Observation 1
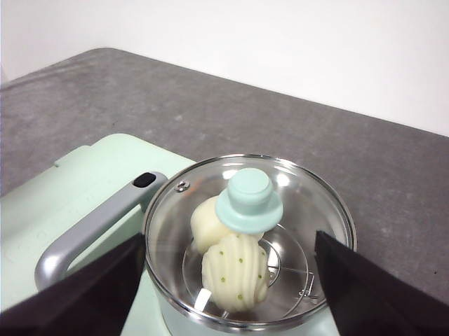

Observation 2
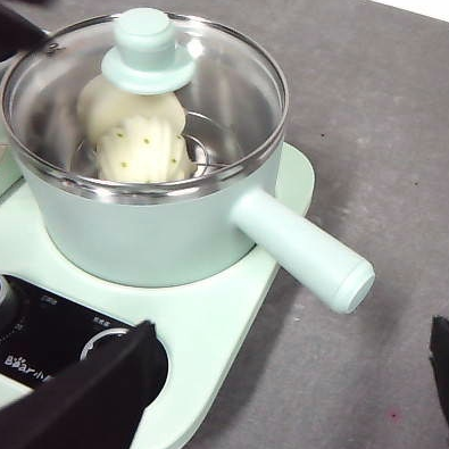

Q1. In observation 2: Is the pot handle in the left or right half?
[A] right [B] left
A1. [A]

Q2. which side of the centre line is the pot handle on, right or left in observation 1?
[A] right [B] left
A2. [B]

